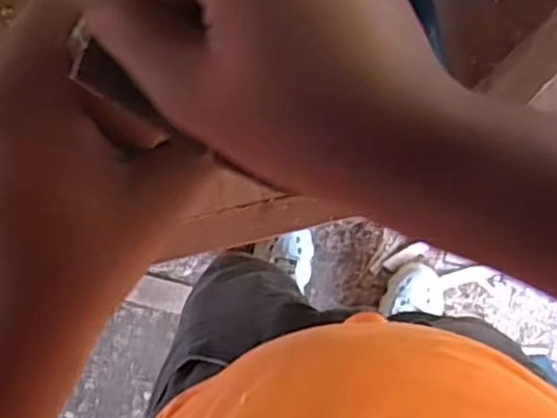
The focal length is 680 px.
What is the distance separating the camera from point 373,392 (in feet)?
1.082

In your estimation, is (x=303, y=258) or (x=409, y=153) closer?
(x=409, y=153)

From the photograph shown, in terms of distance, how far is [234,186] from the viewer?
354 mm

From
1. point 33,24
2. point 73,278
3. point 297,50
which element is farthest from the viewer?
point 73,278

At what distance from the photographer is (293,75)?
178 mm

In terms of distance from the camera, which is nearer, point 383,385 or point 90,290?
point 90,290

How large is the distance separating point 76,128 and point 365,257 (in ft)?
3.668

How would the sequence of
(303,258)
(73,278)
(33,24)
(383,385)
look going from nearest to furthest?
1. (33,24)
2. (73,278)
3. (383,385)
4. (303,258)

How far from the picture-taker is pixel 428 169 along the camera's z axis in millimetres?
187

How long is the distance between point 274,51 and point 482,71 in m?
0.199

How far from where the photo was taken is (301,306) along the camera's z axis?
0.620 metres

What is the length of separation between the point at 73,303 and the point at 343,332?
18.1cm

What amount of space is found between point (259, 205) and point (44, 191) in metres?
0.144

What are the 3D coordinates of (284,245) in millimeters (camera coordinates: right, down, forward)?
(13, 66, 1270)

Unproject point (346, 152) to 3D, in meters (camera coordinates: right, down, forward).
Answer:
(0.019, -0.016, 0.188)

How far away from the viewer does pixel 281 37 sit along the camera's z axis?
0.174m

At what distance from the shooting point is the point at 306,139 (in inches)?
7.32

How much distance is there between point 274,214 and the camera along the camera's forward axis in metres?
0.353

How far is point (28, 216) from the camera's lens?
0.740ft

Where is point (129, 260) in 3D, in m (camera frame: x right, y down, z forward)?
(-0.052, 0.018, 0.245)

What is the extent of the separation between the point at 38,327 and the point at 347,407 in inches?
5.74

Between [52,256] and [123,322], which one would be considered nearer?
[52,256]

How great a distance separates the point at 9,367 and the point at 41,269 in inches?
1.56
